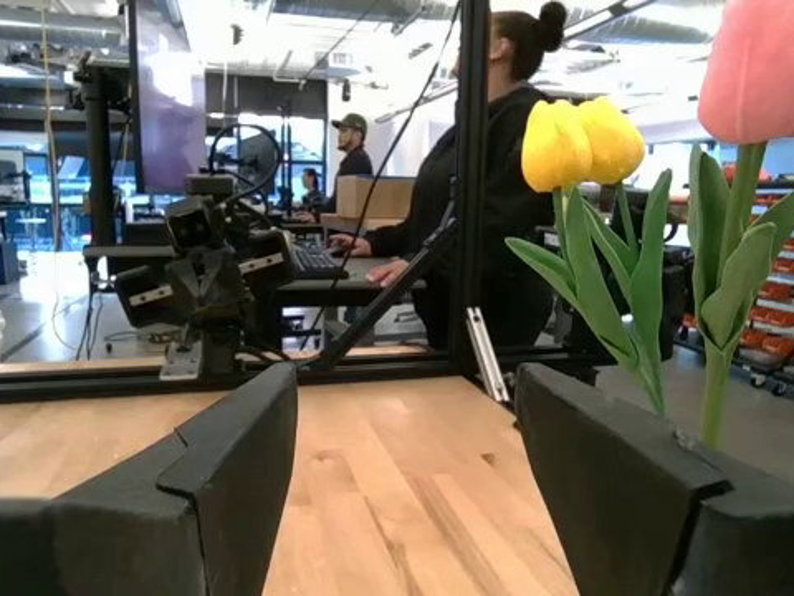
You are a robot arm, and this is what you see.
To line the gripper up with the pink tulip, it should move 11.5 centimeters right and 7.4 centimeters up.
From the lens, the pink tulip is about 15.4 centimeters away.
